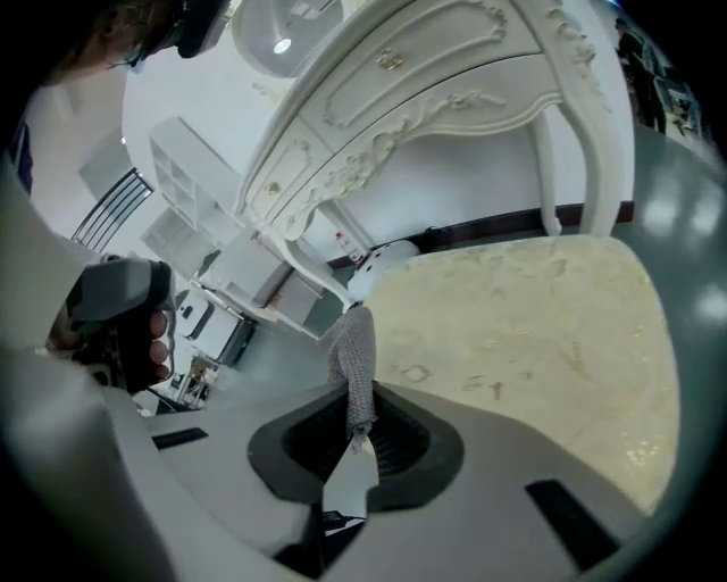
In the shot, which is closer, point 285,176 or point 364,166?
point 364,166

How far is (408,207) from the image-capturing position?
0.75m

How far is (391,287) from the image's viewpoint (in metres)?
0.23

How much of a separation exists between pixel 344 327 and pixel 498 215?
2.669 ft

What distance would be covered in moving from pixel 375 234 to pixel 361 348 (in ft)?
3.08

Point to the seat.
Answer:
[534,331]

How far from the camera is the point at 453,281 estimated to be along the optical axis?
0.17 meters

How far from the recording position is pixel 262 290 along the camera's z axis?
33.77 inches

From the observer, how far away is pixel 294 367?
1117mm

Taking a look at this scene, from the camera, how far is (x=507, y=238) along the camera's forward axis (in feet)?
1.96

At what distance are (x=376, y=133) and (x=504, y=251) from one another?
26.9cm

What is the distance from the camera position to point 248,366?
1487 mm

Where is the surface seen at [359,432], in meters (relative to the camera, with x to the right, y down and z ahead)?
(-0.002, 0.085, 0.088)

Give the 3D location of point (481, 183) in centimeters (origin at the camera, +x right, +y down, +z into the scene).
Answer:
(45.5, -42.6, 52.1)

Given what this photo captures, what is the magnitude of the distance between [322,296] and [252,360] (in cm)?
105.7

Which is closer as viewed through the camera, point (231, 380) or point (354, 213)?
point (354, 213)

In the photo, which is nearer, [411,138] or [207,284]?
[411,138]

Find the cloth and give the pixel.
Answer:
(353,354)

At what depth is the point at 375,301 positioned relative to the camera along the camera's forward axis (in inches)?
9.17
